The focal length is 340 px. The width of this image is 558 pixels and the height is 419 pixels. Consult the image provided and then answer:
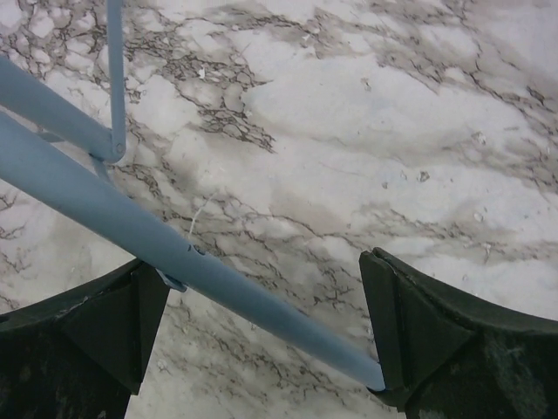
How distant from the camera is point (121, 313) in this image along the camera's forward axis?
102 mm

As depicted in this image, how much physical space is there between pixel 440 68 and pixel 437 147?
0.195 feet

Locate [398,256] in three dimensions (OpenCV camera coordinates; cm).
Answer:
(7.3, 2.8, 21.5)

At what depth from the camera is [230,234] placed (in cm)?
23.7

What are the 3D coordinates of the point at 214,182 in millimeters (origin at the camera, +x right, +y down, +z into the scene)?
(-49, -21, 247)

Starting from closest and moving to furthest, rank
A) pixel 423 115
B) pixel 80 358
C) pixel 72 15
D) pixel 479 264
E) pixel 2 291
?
pixel 80 358 → pixel 479 264 → pixel 423 115 → pixel 2 291 → pixel 72 15

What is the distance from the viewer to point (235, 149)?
0.821ft

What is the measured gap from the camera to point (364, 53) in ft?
0.821

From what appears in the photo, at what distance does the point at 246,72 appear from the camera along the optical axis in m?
0.263

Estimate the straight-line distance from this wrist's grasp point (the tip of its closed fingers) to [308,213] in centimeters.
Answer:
8.7

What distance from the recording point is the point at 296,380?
0.684 feet

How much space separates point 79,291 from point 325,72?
219 millimetres

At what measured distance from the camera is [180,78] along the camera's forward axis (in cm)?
27.2

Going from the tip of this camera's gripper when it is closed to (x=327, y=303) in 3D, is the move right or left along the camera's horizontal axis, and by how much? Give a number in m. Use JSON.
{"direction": "right", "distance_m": 0.035}

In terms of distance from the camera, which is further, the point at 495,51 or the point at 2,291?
the point at 2,291

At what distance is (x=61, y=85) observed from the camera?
29.1 centimetres

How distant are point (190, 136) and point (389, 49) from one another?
6.32 inches

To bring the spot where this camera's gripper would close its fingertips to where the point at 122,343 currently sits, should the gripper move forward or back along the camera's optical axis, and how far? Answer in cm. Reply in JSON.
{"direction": "back", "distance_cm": 4.7}

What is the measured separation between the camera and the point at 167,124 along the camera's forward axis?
0.265 meters

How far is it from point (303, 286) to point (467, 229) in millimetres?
109

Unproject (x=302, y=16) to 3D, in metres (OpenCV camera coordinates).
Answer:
(0.017, -0.154, 0.267)

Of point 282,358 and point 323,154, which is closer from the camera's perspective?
point 282,358

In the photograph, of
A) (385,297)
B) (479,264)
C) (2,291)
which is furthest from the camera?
(2,291)

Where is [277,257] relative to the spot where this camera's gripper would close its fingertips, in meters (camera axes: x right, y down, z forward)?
(0.003, 0.011, 0.078)

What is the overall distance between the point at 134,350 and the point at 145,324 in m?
0.010

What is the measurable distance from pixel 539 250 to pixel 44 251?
1.114 ft

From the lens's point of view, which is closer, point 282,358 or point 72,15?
point 282,358
